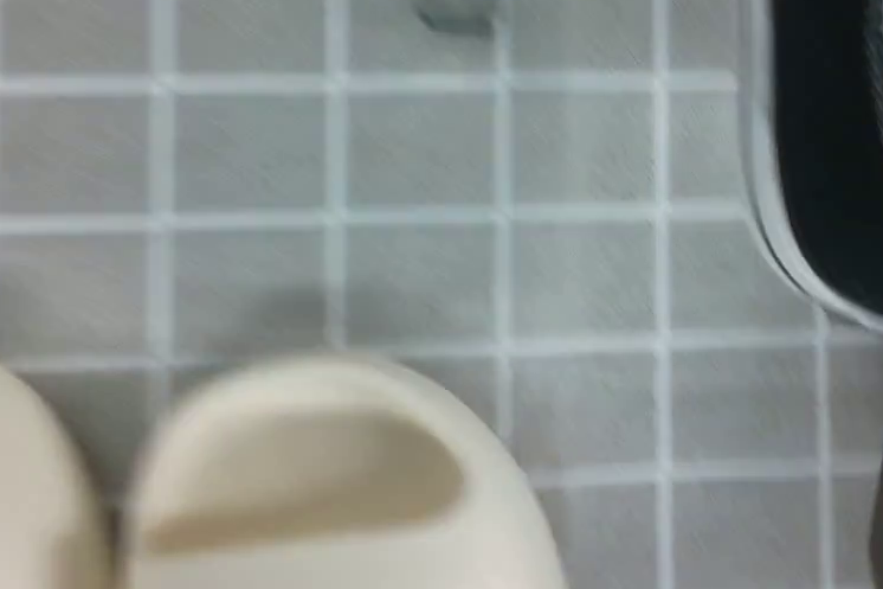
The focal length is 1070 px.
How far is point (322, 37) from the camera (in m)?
0.31
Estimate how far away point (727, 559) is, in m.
0.32
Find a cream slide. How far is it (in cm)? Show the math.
Position in the image: (336, 519)
Opposite edges: (131, 495), (533, 495)
Size in the image = 533 − 131 = 402 px
True size ≈ 10.4 cm
Distance = focal length × true size / size in the image = 1070 × 10.4 / 402 = 27.7 cm
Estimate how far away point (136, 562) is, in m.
0.26
